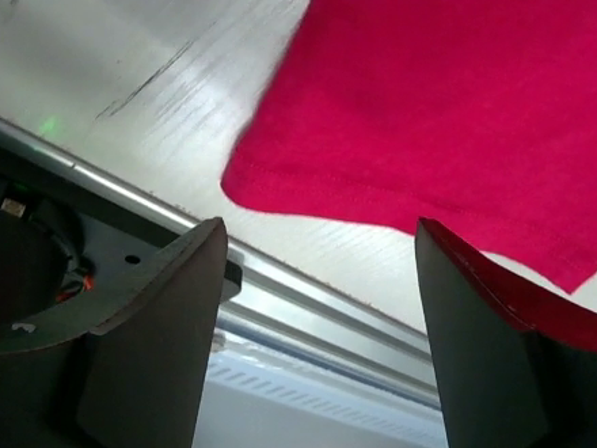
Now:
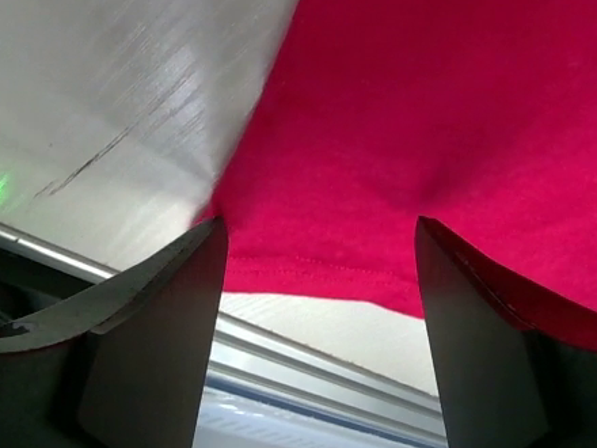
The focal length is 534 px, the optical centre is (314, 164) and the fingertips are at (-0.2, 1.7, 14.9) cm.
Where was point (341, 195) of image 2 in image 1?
[370, 112]
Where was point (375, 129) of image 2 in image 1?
[402, 42]
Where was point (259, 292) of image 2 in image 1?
[293, 214]
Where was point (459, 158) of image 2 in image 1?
[475, 68]
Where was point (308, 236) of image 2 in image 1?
[340, 154]
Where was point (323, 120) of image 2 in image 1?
[358, 35]
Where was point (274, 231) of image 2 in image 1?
[310, 147]
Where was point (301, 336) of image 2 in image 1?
[325, 272]
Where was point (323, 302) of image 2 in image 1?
[348, 226]
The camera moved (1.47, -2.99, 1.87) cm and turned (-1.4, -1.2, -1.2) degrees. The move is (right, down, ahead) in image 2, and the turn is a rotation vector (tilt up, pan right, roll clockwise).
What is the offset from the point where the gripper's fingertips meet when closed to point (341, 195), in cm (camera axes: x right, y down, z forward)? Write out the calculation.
In image 1: (370, 112)
Lens distortion: small
With the camera's turn undone = (370, 112) rotated by (1.4, 1.2, 1.2) degrees = (383, 100)
Parallax in y = 100 − 195 = -95 px
Pixels from centre = 100 − 164 = -64 px
Depth = (focal length × move down − pixels from centre × move ahead) ÷ parallax = (534 × (-2.99) − (-64) × 1.87) ÷ (-95) = (-1596.66 − (-119.68)) ÷ (-95) = -1476.98 ÷ (-95) = 15.5 cm
Right of the camera = (x − centre x) × depth ÷ focal length = (341 − 314) × 15.5 ÷ 534 = 0.8 cm
Down from the camera = (y − centre y) × depth ÷ focal length = (195 − 164) × 15.5 ÷ 534 = 0.9 cm
Offset = (right, down, depth) − fingertips = (0.8, 0.9, 15.5) − (-0.2, 1.7, 14.9) = (1.0, -0.8, 0.6) cm
Between the fingers? maybe
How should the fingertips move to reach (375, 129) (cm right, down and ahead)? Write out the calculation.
In image 1: (402, 42)
Lens distortion: small
With the camera's turn undone = (402, 42) rotated by (1.4, 1.2, 1.2) degrees = (417, 30)
Parallax in y = 30 − 129 = -99 px
Pixels from centre = 30 − 164 = -134 px
Depth = (focal length × move down − pixels from centre × move ahead) ÷ parallax = (534 × (-2.99) − (-134) × 1.87) ÷ (-99) = (-1596.66 − (-250.58)) ÷ (-99) = -1346.08 ÷ (-99) = 13.6 cm
Right of the camera = (x − centre x) × depth ÷ focal length = (375 − 314) × 13.6 ÷ 534 = 1.6 cm
Down from the camera = (y − centre y) × depth ÷ focal length = (129 − 164) × 13.6 ÷ 534 = -0.9 cm
Offset = (right, down, depth) − fingertips = (1.6, -0.9, 13.6) − (-0.2, 1.7, 14.9) = (1.8, -2.6, -1.3) cm
Between the fingers? no
